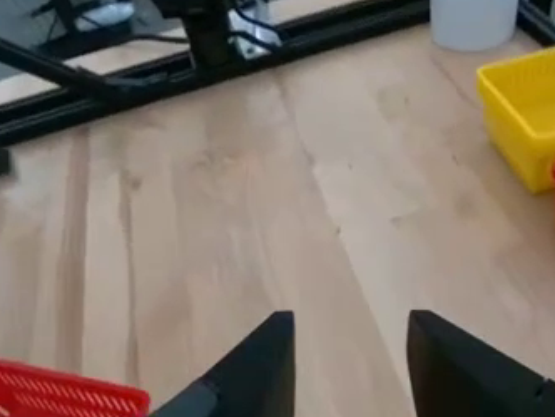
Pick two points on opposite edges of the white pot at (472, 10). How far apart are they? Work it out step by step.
Actual size: about 9.4 cm
Edge pixels: (430, 4), (517, 4)
Apparent size = 517 - 430 = 87 px
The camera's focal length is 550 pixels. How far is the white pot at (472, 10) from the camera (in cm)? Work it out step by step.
Distance from the camera = focal length * actual size / apparent size = 550 * 9.4 / 87 = 59.4 cm
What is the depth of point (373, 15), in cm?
70.0
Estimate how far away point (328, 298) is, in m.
0.433
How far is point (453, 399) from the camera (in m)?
0.082
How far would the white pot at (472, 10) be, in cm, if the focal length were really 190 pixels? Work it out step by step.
Distance from the camera = focal length * actual size / apparent size = 190 * 9.4 / 87 = 20.5 cm
